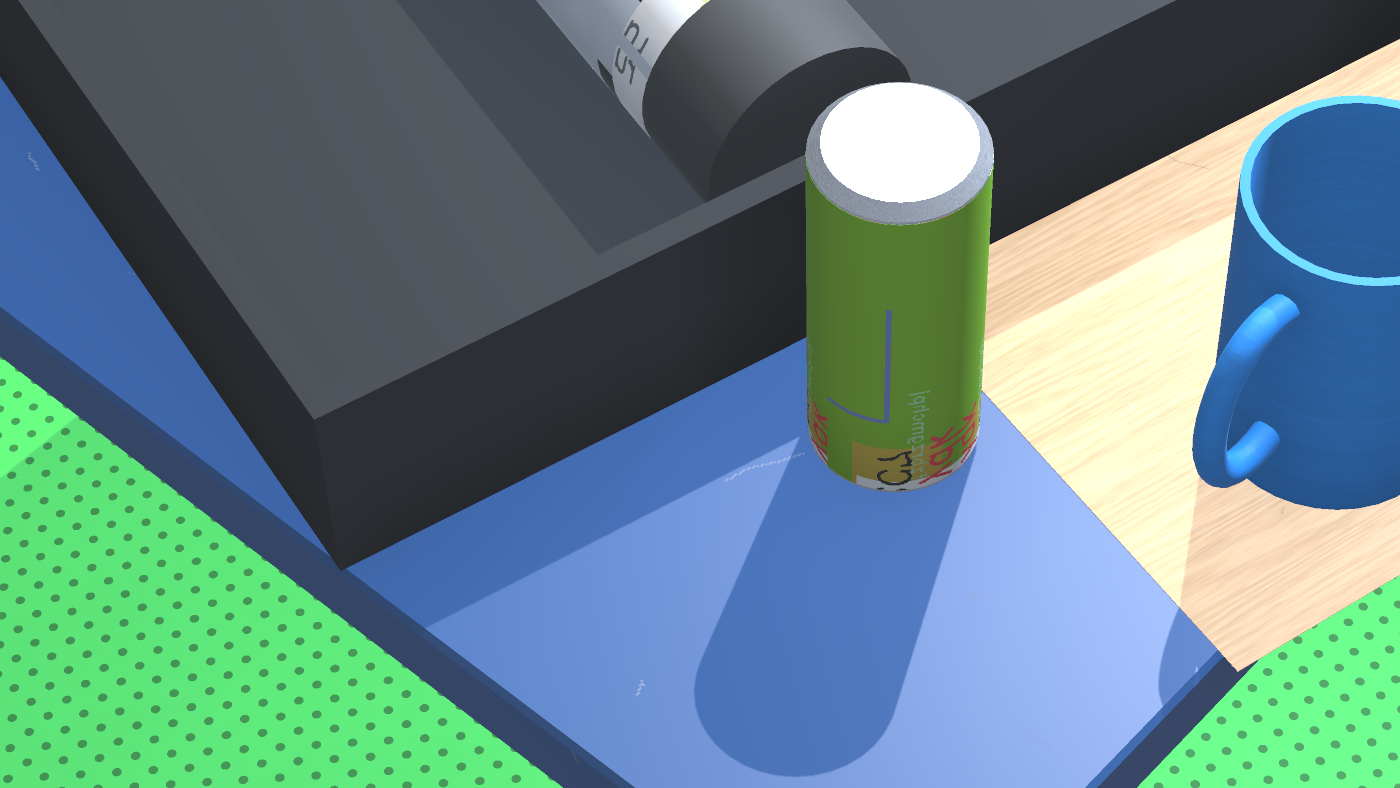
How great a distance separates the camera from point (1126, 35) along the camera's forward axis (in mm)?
1172

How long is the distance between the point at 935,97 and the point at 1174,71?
15.6cm

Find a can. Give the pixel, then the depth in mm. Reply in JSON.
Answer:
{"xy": [896, 283], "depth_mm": 1069}

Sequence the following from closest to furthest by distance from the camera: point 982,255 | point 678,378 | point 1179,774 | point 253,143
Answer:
1. point 982,255
2. point 678,378
3. point 253,143
4. point 1179,774

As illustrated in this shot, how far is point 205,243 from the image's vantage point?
112.3cm

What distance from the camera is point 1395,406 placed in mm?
1107

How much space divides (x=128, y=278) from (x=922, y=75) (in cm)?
27.0

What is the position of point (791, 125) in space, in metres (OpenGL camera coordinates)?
(0.028, 0.084, -1.174)

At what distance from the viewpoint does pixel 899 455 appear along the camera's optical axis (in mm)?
1133

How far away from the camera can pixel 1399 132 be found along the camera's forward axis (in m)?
1.108

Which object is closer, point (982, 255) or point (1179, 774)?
point (982, 255)

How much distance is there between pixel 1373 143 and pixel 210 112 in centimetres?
38.7

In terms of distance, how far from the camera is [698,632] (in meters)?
1.123

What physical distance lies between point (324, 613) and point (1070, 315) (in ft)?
3.104

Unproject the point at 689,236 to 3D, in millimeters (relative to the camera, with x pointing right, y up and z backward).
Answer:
(-3, 47, -1120)

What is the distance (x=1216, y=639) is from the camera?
43.95 inches

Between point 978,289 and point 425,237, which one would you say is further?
point 425,237

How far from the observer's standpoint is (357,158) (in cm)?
123.8
